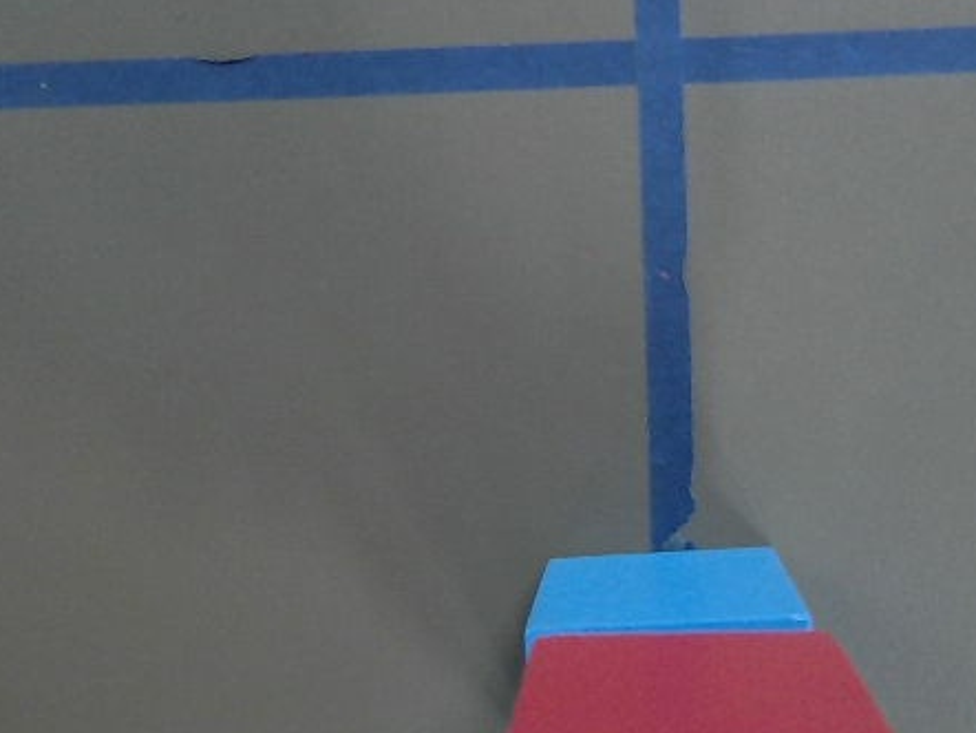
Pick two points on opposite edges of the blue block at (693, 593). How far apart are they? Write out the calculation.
Physical size: about 4.9 cm
Endpoints: (534, 606), (793, 585)
Apparent size = sqrt((793 - 534)^2 + (606 - 585)^2) = 260 px
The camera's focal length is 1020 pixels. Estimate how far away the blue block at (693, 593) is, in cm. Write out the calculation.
Distance = focal length * physical size / apparent size = 1020 * 4.9 / 260 = 19.2 cm
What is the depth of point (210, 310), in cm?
22.9
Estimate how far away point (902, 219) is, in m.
0.225
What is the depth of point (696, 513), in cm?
22.7
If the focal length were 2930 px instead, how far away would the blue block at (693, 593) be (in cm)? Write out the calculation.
Distance = focal length * physical size / apparent size = 2930 * 4.9 / 260 = 55.2 cm
